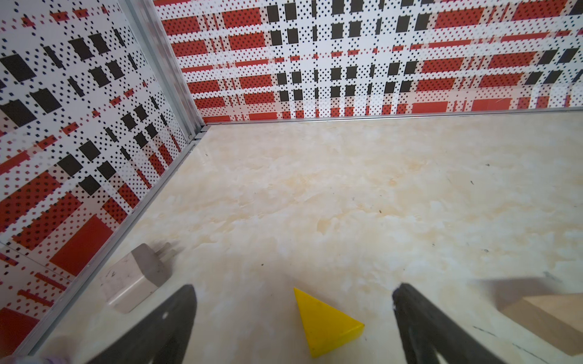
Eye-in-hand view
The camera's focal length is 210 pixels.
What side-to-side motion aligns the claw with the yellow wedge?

right by 25 mm

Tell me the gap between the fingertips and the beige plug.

about 175 mm

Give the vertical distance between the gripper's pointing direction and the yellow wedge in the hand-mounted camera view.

down by 62 mm

